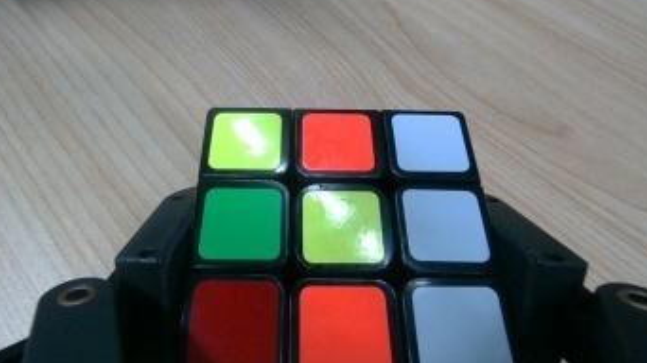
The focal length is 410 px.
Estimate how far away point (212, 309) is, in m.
0.060
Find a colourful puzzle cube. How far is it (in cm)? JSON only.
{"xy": [341, 246], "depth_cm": 6.5}
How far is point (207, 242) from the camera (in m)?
0.065
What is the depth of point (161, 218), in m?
0.073
